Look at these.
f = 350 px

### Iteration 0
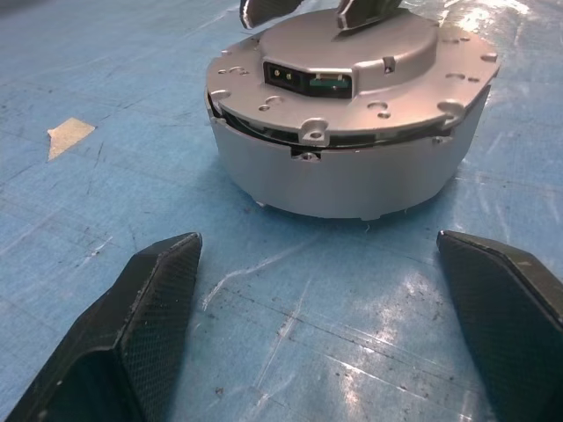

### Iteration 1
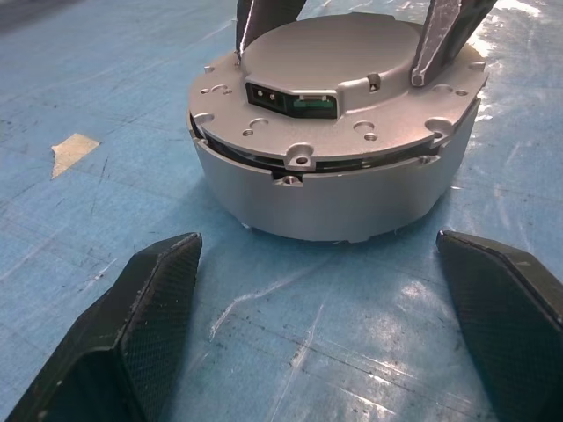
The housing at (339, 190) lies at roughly 83mm from the camera.
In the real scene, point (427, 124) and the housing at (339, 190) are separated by 26mm, point to point.
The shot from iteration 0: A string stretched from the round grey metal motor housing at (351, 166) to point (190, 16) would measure 284mm.
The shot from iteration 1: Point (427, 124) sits 83mm from the camera.
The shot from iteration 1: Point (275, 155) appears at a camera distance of 81mm.
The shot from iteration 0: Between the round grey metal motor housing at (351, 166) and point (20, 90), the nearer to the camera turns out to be the round grey metal motor housing at (351, 166).
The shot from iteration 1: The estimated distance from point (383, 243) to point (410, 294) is 19mm.
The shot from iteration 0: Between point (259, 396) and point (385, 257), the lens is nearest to point (259, 396).
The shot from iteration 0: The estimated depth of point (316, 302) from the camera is 98mm.
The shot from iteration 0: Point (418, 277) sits 100mm from the camera.
